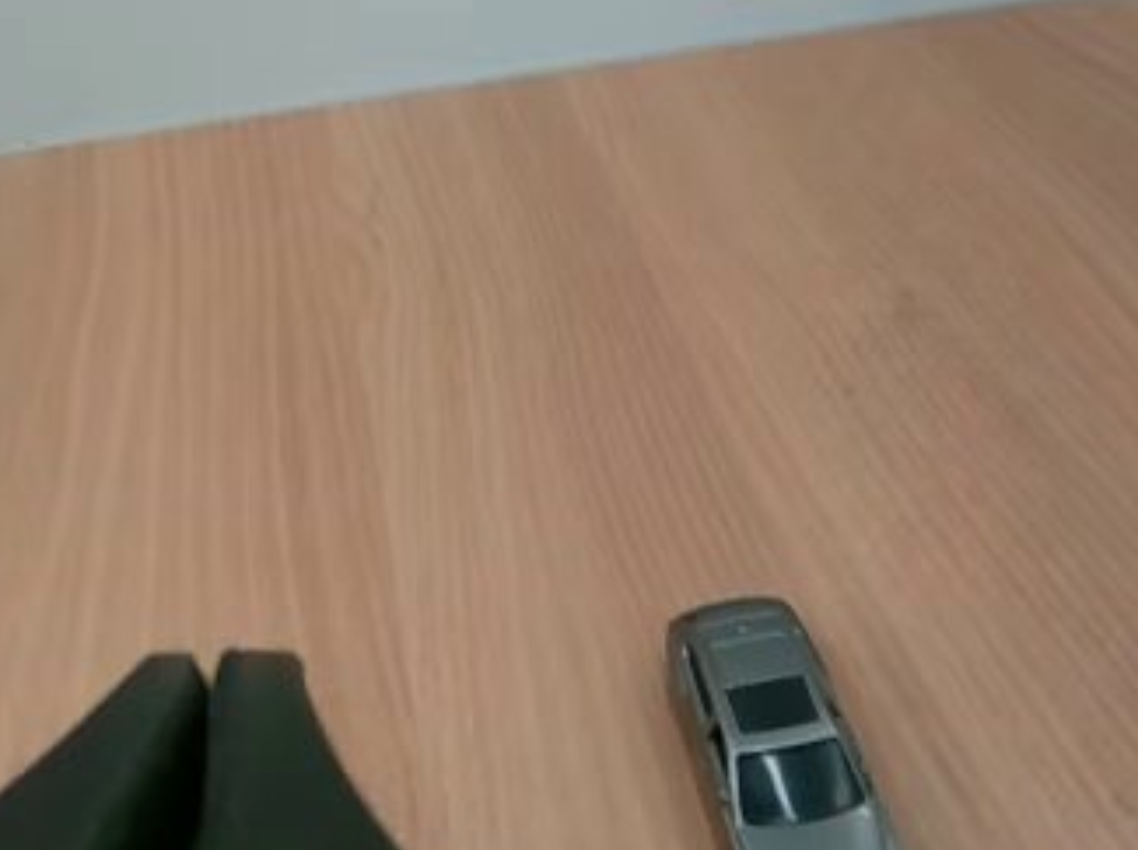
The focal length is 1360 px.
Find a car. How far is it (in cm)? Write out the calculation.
Position in the image: (807, 841)
Edges: (708, 804), (861, 753)
Size in pixels = √((861 − 708)² + (804 − 753)²) = 161 px
Actual size ≈ 2.7 cm
Depth = focal length × actual size / size in pixels = 1360 × 2.7 / 161 = 22.8 cm
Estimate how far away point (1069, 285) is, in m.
0.36
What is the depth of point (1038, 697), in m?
0.26
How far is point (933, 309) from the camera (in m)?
0.35
